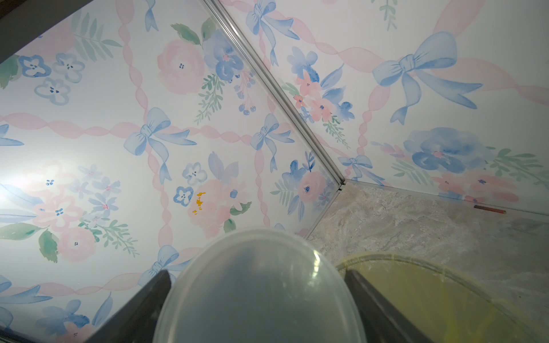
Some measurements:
How far back from the lens is pixel (360, 257)? Measure in centimetres. No need to be exact. -> approximately 29 cm
Depth reading at pixel (463, 115)? Measure in centimetres. No need to be exact. -> approximately 38 cm
Does pixel (130, 96) fall at a range of less than 100 cm from the camera? Write 1 for yes and 0 for no. -> 1
From this vantage point, how far off is pixel (318, 91)? Measure in centimetres. No need to be exact. -> approximately 59 cm
From where this photo was taken, how far away is pixel (351, 252)? Measure in centimetres. No need to be exact. -> approximately 60 cm
Pixel (73, 101) — depth? Measure in centimetres. No need to be exact. -> approximately 47 cm
What's the spatial distance between pixel (65, 302) and pixel (130, 96)? Measure in centimetres. No need to be exact. -> approximately 56 cm
So how far away from us is pixel (65, 302) in this picture? Measure in centimetres. No need to be exact. -> approximately 52 cm
